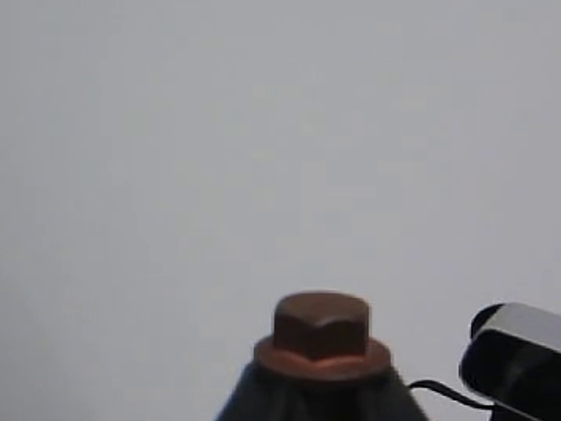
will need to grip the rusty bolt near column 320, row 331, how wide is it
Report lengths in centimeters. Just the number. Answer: 1.4
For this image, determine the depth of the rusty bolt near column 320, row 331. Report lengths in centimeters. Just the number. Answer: 10.7
